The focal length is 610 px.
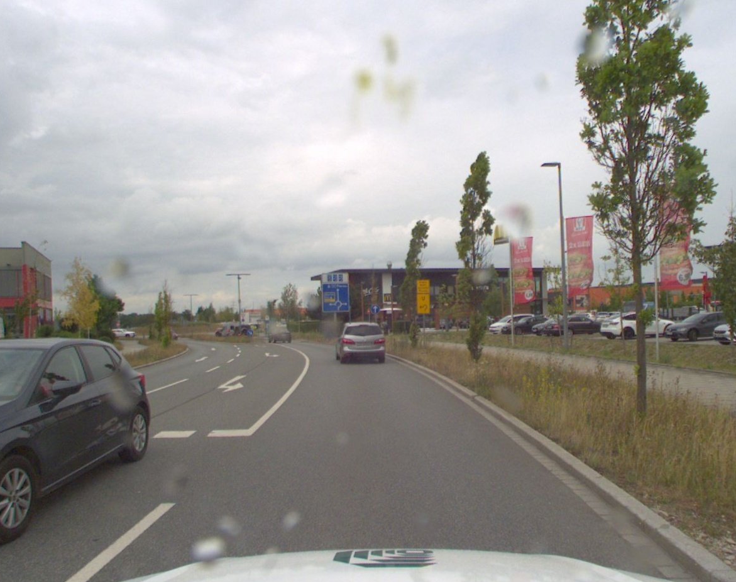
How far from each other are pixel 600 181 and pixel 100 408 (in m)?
6.98

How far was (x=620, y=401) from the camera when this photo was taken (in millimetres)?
8458

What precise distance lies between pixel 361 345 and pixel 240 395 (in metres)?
10.1

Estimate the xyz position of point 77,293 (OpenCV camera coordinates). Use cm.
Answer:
(-2213, 21, 4678)

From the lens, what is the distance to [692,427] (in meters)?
6.49

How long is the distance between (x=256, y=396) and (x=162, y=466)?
247 inches

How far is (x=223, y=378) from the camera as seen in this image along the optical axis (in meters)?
18.0

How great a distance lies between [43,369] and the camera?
5843 millimetres

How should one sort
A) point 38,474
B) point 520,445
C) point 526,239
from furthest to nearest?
point 526,239, point 520,445, point 38,474

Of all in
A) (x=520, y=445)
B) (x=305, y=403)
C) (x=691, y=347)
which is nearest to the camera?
(x=520, y=445)

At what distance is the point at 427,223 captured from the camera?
29.9 meters

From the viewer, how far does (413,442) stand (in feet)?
24.7

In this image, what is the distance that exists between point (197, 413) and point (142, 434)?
3.56 meters

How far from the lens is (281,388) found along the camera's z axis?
1429cm

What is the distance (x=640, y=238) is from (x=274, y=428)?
5.63 metres

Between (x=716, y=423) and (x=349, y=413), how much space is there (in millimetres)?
5341

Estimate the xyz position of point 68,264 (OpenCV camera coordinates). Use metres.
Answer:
(-22.75, -1.90, 46.86)

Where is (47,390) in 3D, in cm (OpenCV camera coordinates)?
(-251, 78, 478)

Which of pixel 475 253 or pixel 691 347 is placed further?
pixel 691 347

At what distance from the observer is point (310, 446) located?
7448mm

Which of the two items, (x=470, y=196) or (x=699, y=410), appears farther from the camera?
(x=470, y=196)

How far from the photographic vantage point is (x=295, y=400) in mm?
11997

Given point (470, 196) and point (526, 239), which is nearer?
point (470, 196)
